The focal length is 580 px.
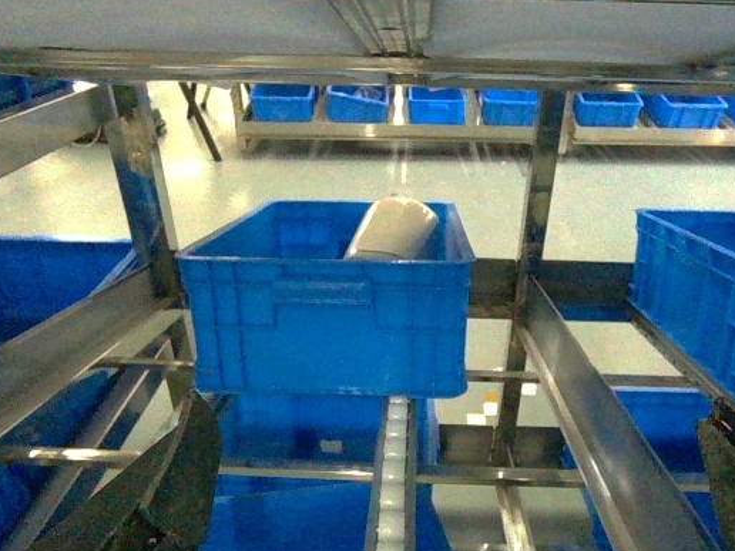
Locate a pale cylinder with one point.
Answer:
[393, 228]

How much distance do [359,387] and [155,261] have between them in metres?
0.528

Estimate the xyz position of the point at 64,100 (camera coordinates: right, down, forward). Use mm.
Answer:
(-408, -237, 825)

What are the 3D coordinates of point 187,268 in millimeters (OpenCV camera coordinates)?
(-190, -7, 630)

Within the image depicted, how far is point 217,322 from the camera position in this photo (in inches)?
25.35

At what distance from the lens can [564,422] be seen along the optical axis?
0.651 metres

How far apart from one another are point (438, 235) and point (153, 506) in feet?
2.770

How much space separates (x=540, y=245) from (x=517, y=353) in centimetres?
21.8

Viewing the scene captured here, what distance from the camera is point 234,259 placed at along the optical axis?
2.040 ft

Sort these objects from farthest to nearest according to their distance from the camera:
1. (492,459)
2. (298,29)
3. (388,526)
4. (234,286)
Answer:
1. (492,459)
2. (234,286)
3. (388,526)
4. (298,29)

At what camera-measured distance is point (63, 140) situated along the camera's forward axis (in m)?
0.822

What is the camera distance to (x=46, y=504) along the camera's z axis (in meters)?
0.810

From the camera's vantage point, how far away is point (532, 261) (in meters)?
0.974

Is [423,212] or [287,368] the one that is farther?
[423,212]

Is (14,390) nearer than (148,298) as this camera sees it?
Yes

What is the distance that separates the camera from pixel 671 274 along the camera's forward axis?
820mm

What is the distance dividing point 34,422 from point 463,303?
61.2cm

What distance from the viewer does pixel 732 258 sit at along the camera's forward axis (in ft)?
2.092
